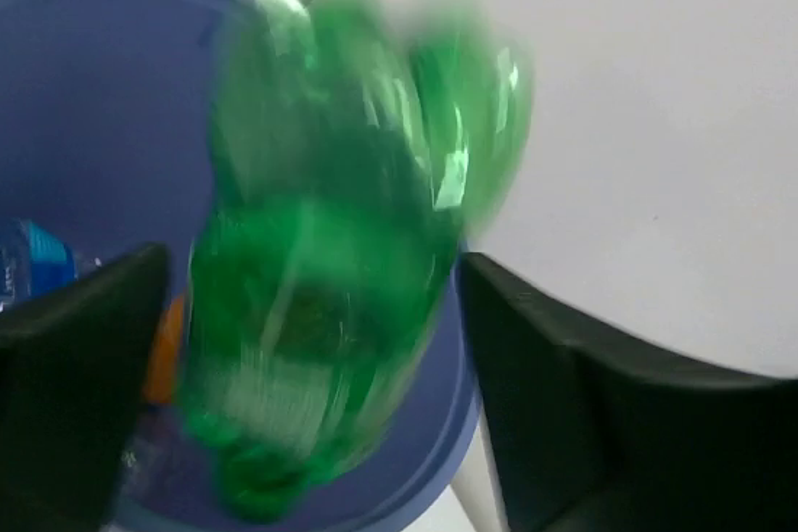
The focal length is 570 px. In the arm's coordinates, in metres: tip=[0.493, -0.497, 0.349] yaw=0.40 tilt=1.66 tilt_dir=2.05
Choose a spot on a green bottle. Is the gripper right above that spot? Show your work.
Green bottle: pixel (334, 267)
Going straight down, the gripper lands at: (310, 263)
Gap right in the picture ≈ -0.005 m, ignoring height (the point only appears right of the landing spot because of the viewpoint)
Gap up in the picture ≈ -0.014 m
Picture right, in the arm's axes = (cos(yaw), sin(yaw)) = (cos(0.40), sin(0.40)) = (0.921, 0.389)
Picture up, in the arm's axes = (-sin(yaw), cos(yaw)) = (-0.389, 0.921)
Move = gap right · picture right + gap up · picture up = -0.005 · (0.921, 0.389) + (-0.014) · (-0.389, 0.921) = (0.001, -0.015) m
Target = tip + move = (0.493, -0.497) + (0.001, -0.015) = (0.494, -0.512) m
Length of the move = √(0.001² + (-0.015)²) = 0.015 m
Lined up (within 0.02 m)? 0.015 < 0.02, so yes
